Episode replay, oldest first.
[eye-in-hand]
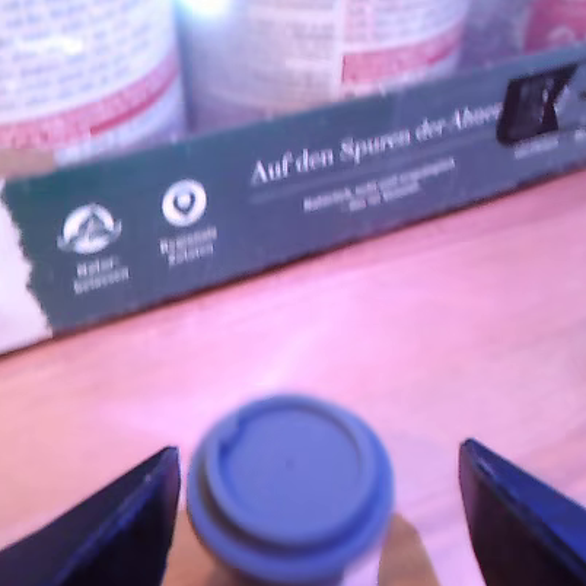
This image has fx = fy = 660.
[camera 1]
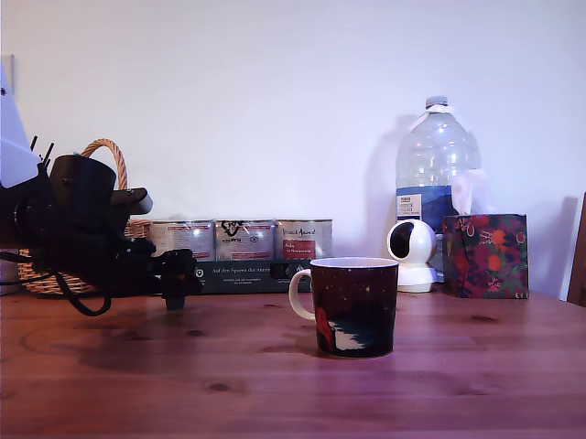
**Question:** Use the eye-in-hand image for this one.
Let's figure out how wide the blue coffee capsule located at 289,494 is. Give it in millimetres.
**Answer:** 33

